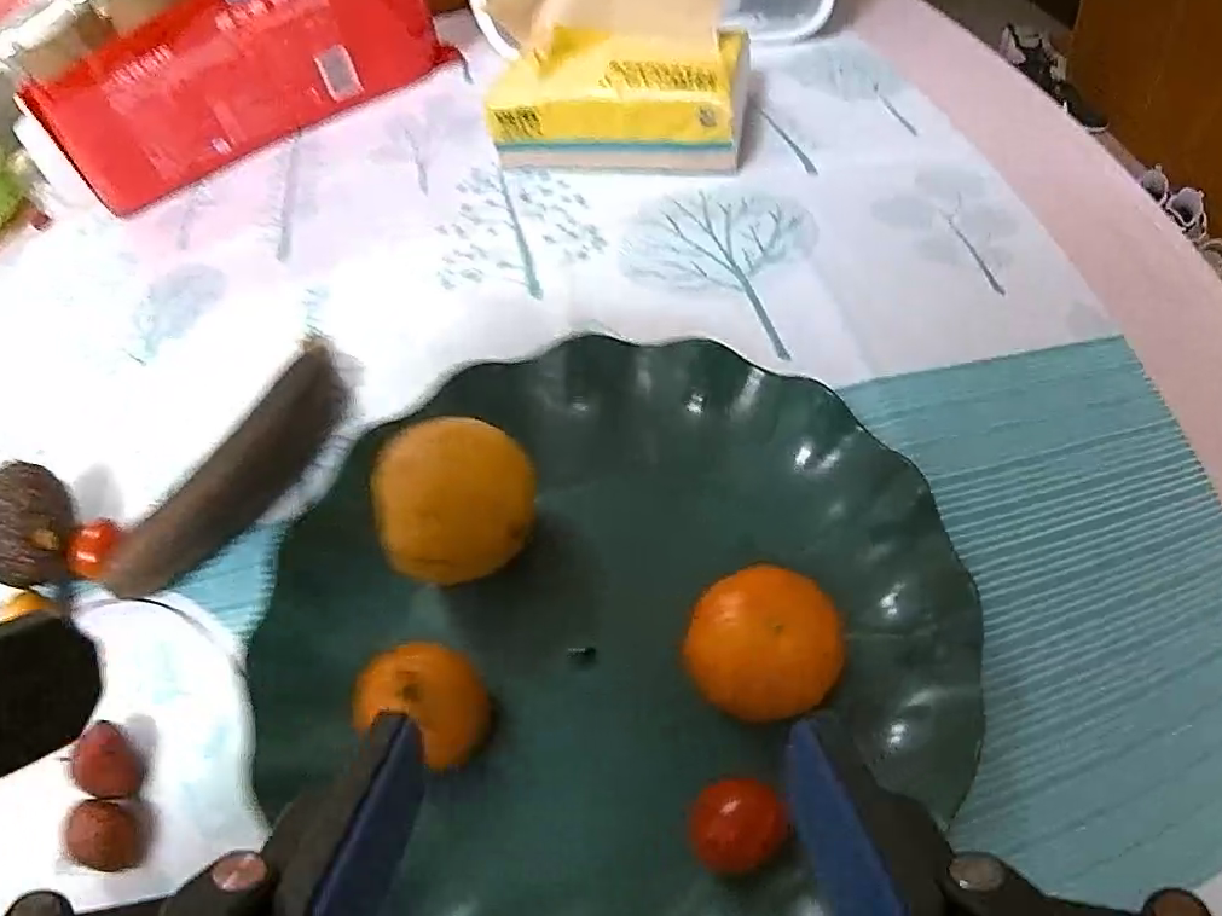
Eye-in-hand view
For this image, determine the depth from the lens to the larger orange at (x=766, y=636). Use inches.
About 7.8 in.
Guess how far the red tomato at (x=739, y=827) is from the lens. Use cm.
That's 18.6 cm.
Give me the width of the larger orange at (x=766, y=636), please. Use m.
Close to 0.046 m.
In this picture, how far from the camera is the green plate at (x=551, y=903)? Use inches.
It's about 7.9 in away.
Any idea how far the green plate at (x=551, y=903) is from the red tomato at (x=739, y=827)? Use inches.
About 2.5 in, straight-line.
